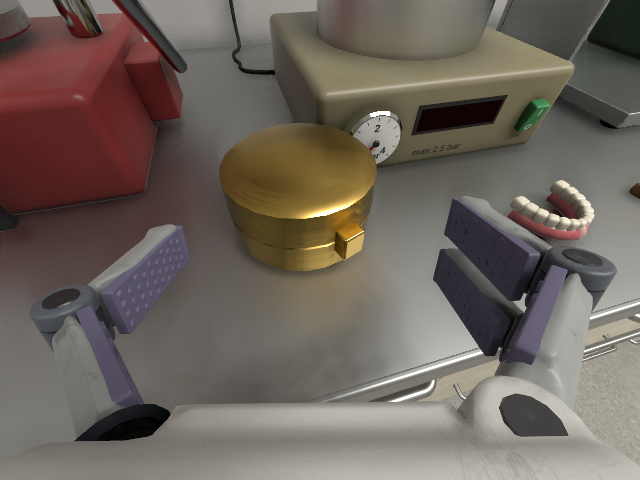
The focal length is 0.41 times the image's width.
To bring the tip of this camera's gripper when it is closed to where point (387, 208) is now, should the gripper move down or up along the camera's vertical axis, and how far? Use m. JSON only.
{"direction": "up", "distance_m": 0.028}

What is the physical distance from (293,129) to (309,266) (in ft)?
0.334

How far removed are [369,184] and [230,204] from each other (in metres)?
0.086

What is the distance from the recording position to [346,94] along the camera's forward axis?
0.674 feet

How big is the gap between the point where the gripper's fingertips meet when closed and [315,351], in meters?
0.071

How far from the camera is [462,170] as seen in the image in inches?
10.73

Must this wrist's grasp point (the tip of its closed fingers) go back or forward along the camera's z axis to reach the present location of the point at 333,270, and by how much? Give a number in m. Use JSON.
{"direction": "forward", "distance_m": 0.066}

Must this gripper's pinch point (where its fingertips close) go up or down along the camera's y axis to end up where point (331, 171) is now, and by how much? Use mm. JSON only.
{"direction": "up", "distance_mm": 43}

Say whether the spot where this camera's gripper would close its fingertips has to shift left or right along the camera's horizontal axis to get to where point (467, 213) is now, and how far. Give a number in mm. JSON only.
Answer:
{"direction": "right", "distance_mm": 61}

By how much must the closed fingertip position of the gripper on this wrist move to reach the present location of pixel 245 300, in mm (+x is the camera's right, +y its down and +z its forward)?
(-47, 39, 50)

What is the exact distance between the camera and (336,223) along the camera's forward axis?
0.162 meters

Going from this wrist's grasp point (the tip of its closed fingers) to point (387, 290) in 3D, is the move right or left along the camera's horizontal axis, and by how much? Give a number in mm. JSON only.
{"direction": "right", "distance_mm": 48}

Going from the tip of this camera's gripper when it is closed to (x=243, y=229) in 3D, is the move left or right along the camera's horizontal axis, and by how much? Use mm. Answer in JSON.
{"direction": "left", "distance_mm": 46}

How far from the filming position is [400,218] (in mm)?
230

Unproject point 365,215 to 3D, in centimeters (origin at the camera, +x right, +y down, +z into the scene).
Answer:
(3.0, -1.6, 18.3)

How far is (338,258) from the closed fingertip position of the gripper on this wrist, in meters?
0.065

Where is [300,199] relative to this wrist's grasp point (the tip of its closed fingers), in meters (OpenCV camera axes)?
(-0.009, -0.024, 0.024)

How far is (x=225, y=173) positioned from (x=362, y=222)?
0.304 ft

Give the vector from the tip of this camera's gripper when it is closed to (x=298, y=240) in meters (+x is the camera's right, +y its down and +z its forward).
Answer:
(-0.011, 0.000, 0.034)

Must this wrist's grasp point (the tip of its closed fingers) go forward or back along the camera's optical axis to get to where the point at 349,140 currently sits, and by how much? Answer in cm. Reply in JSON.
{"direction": "forward", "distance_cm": 6.4}
